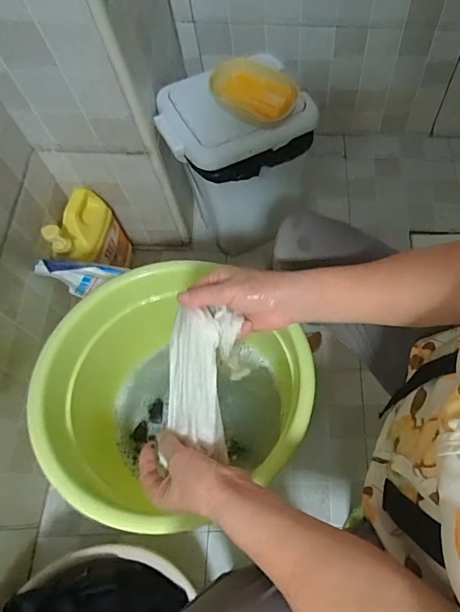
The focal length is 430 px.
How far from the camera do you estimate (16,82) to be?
72.8cm

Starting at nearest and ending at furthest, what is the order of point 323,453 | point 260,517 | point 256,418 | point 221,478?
point 260,517 → point 221,478 → point 256,418 → point 323,453

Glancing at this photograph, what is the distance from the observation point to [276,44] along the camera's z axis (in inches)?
43.10

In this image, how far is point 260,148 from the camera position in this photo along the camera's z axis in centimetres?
76.3

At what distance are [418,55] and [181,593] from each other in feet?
4.09

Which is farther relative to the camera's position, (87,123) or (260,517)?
(87,123)

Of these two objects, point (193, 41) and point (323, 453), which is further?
point (193, 41)

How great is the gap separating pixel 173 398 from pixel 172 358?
0.05 meters

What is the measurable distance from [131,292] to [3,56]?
371 millimetres

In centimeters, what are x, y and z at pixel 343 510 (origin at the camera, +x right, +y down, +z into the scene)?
(23.4, 40.4, 79.8)

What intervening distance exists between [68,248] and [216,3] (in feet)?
2.09

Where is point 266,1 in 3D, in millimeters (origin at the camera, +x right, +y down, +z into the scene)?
(104, -691, 1000)

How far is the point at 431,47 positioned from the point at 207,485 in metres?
1.13

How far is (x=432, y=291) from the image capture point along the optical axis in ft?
1.29

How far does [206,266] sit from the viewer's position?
680 mm

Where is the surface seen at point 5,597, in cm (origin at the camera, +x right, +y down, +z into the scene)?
(-32.6, 45.3, 73.6)

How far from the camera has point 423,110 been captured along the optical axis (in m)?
1.12

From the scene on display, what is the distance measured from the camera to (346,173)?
45.28 inches

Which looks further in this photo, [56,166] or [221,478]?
[56,166]

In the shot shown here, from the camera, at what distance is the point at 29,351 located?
822mm

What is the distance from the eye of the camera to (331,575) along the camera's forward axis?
320mm

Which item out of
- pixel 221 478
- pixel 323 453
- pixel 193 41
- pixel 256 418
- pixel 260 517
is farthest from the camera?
pixel 193 41

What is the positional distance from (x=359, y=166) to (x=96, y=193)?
2.246 ft
